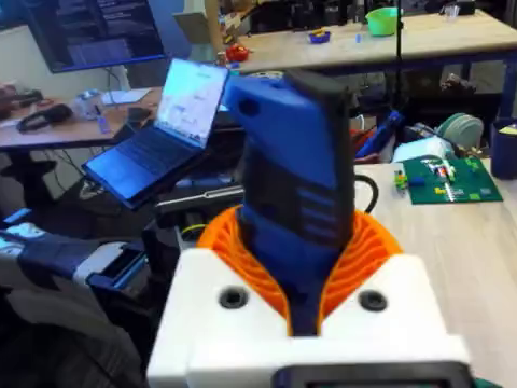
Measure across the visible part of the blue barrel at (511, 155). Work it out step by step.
Physical size: about 11.8 cm
Opposite edges: (510, 179), (513, 119)
Size in pixels = sqrt((513 - 510)^2 + (179 - 119)^2) = 60 px
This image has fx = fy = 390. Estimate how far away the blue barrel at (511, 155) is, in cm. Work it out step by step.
Depth = focal length * physical size / size in pixels = 390 * 11.8 / 60 = 76.7 cm
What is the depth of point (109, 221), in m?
2.420
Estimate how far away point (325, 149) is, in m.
0.119
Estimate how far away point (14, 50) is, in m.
2.300
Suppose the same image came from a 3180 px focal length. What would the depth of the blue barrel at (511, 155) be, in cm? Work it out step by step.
Depth = focal length * physical size / size in pixels = 3180 * 11.8 / 60 = 625.4 cm
